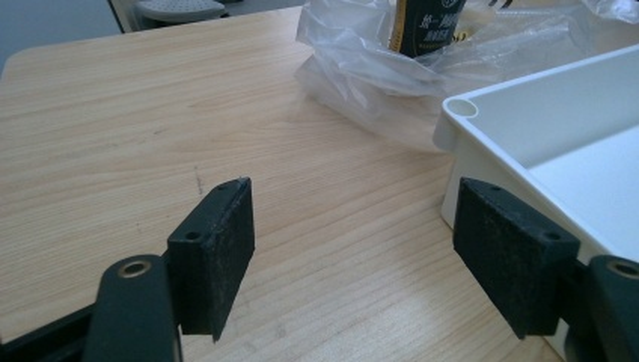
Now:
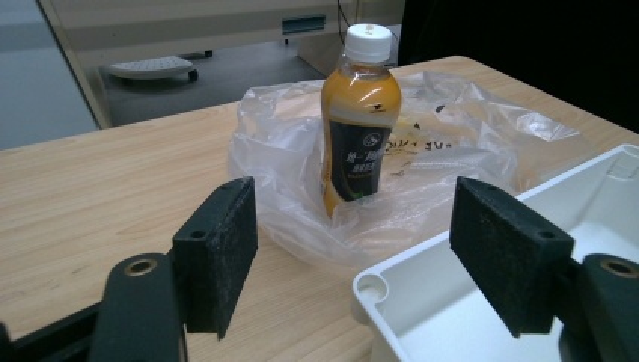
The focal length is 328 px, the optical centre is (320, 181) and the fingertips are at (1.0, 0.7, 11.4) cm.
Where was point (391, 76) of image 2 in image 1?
out of view
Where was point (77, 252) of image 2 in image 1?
[156, 118]
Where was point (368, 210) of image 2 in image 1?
[450, 56]
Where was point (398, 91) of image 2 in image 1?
out of view
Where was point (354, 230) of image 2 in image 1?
[438, 66]
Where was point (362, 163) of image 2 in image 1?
[436, 30]
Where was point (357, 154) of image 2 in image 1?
[433, 17]
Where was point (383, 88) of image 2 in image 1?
out of view
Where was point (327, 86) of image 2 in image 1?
out of view
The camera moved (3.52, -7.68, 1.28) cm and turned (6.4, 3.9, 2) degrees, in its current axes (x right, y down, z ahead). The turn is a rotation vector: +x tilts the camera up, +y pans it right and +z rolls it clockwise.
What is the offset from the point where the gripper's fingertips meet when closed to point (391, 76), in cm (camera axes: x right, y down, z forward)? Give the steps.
In image 1: out of view, so can't triangulate
Estimated depth ~ 22.8 cm
Right of the camera = (x - centre x) * depth / focal length = (391 - 320) * 22.8 / 328 = 4.9 cm
Down from the camera = (y - centre y) * depth / focal length = (76 - 181) * 22.8 / 328 = -7.3 cm
From the fingertips = (right, down, depth) - fingertips = (4.9, -7.3, 22.8) - (1.0, 0.7, 11.4) = (3.9, -8.0, 11.4) cm
Between the fingers? no
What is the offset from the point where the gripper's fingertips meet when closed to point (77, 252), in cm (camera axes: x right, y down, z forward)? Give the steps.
In image 1: (156, 118)
Lens distortion: small
With the camera's turn undone = (156, 118) rotated by (-6.4, -3.9, -2) degrees = (128, 160)
Shift in y = 160 - 252 = -92 px
Pixels from centre = 160 - 181 = -21 px
Depth = (focal length * move down - pixels from centre * move ahead) / shift = (328 * (-7.68) - (-21) * 1.28) / (-92) = (-2519.04 - (-26.88)) / (-92) = -2492.16 / (-92) = 27.1 cm
Right of the camera ~ -20.3 cm
Down from the camera ~ 6.0 cm
From the fingertips = (right, down, depth) - fingertips = (-20.3, 6.0, 27.1) - (1.0, 0.7, 11.4) = (-21.3, 5.3, 15.7) cm
Between the fingers? no
